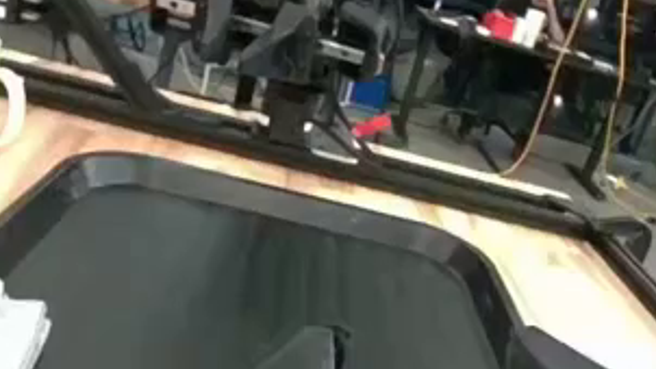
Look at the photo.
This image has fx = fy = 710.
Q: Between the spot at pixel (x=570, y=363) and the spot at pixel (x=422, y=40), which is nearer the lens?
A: Closer: the spot at pixel (x=570, y=363)
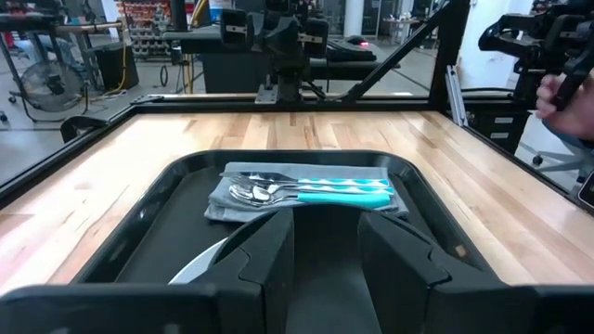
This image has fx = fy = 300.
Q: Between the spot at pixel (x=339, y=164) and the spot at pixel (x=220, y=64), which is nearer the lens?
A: Closer: the spot at pixel (x=339, y=164)
